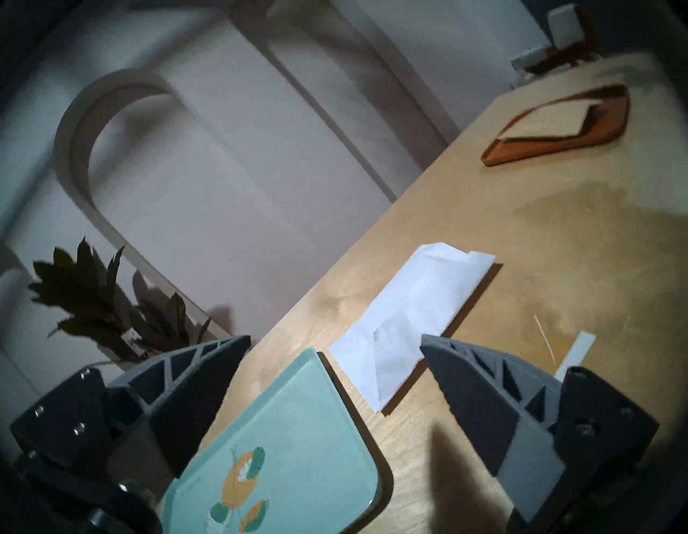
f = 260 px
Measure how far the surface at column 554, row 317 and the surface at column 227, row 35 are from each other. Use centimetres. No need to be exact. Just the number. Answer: 191
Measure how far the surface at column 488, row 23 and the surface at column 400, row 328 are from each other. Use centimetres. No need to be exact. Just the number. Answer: 310
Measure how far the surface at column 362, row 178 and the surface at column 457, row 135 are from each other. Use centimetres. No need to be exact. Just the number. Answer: 91
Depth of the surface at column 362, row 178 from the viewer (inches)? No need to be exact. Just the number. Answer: 63
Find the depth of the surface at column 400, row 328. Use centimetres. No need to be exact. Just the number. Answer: 23
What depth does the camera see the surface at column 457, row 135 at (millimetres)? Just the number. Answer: 1863
